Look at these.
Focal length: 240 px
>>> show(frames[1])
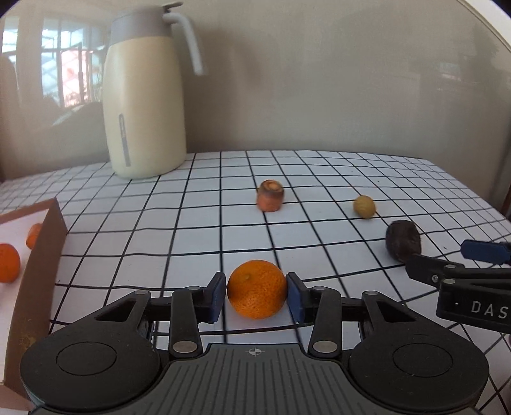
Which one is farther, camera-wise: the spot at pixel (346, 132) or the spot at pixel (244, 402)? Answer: spot at pixel (346, 132)
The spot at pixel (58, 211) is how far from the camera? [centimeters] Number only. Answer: 19.8
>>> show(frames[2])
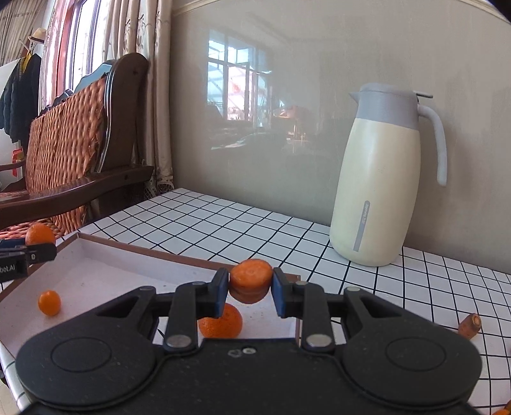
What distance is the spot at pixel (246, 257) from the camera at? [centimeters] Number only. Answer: 35.7
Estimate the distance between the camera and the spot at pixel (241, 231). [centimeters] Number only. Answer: 42.7
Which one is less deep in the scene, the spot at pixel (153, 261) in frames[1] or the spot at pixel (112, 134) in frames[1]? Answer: spot at pixel (153, 261) in frames[1]
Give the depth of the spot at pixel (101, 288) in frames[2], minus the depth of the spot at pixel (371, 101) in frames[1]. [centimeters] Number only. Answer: -17.5
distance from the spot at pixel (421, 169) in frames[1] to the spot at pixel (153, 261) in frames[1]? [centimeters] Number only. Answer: 52.6
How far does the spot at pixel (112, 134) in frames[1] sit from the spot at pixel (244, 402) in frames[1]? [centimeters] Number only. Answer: 36.4
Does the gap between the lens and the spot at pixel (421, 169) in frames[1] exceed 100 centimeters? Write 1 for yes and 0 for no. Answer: 0
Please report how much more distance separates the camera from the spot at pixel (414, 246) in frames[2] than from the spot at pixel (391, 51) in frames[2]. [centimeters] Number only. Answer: 9.9
